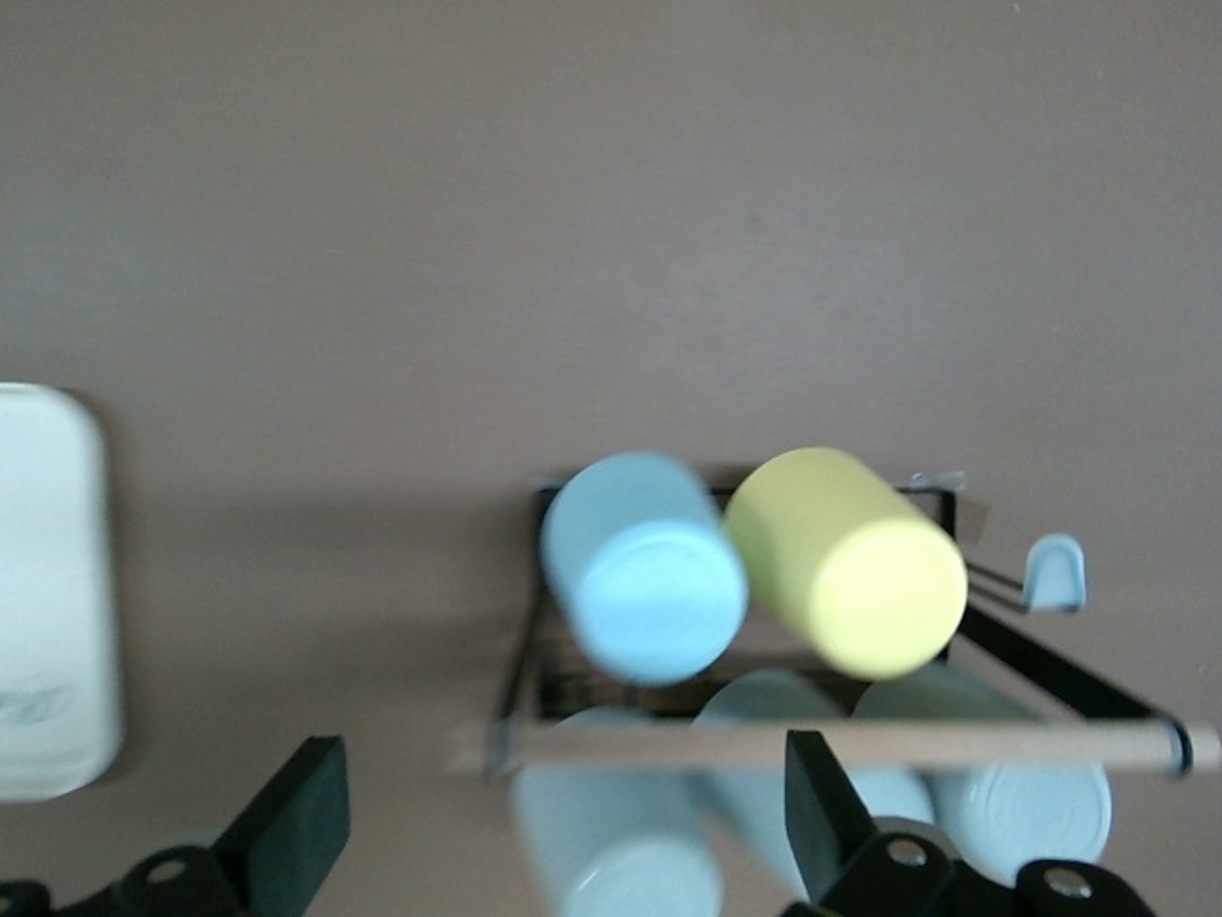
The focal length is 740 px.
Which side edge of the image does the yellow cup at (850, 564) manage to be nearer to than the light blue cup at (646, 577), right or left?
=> right
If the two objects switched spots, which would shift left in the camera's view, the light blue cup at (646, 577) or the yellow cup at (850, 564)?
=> the yellow cup
